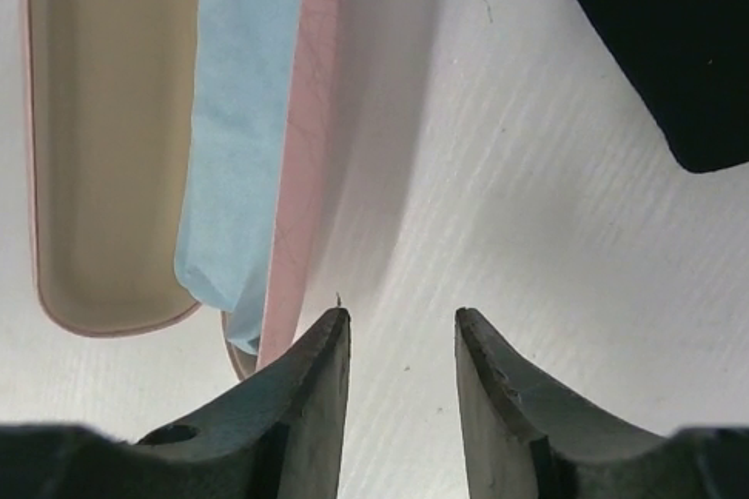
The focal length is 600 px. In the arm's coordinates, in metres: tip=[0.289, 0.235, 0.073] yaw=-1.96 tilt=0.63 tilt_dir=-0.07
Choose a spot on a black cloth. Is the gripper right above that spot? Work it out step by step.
Black cloth: pixel (743, 2)
Where the gripper would land: (442, 250)
Offset right in the picture ≈ 0.078 m
Offset up in the picture ≈ 0.076 m
Picture right, in the arm's axes = (cos(yaw), sin(yaw)) = (cos(-1.96), sin(-1.96)) = (-0.379, -0.925)
Picture up, in the arm's axes = (-sin(yaw), cos(yaw)) = (0.925, -0.379)
Move = offset right · picture right + offset up · picture up = 0.078 · (-0.379, -0.925) + 0.076 · (0.925, -0.379) = (0.041, -0.101) m
Target = tip + move = (0.289, 0.235) + (0.041, -0.101) = (0.330, 0.134) m
Distance to move = √(0.041² + (-0.101)²) = 0.109 m
Lined up (within 0.02 m)? 0.109 ≥ 0.02, so no
